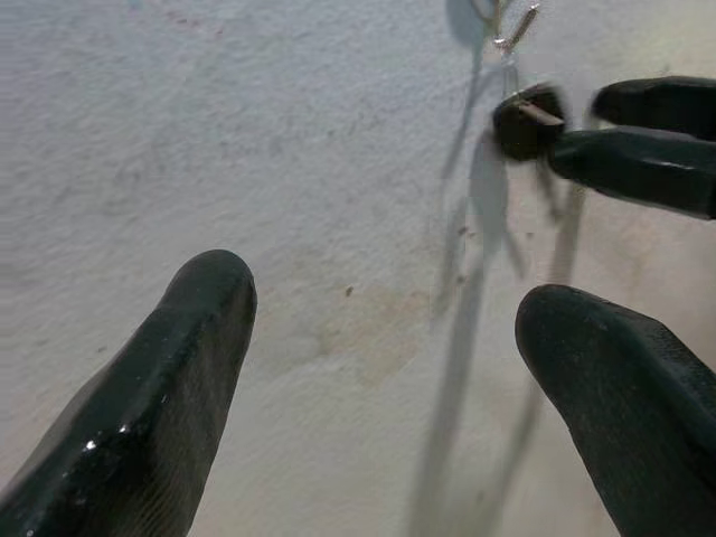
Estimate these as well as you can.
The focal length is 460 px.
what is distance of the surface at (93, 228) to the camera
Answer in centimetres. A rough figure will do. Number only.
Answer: 14
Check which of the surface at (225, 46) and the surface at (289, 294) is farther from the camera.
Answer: surface at (289, 294)
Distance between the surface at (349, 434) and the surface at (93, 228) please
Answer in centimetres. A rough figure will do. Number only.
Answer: 15
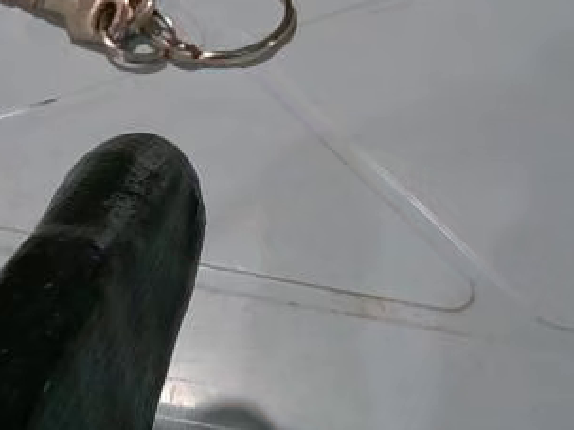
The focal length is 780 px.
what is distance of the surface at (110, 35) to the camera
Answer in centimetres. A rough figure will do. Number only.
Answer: 21
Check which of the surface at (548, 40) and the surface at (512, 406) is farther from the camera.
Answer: surface at (548, 40)
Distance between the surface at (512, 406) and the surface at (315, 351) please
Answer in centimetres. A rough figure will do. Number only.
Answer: 4
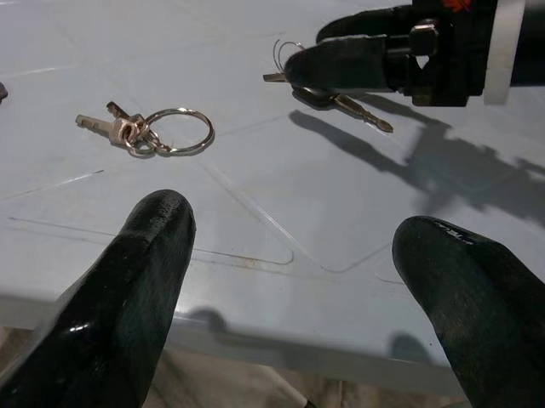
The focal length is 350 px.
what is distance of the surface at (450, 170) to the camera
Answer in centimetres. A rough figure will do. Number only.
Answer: 22
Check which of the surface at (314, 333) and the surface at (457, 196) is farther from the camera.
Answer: surface at (457, 196)
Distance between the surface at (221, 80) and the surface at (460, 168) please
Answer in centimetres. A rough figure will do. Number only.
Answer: 17
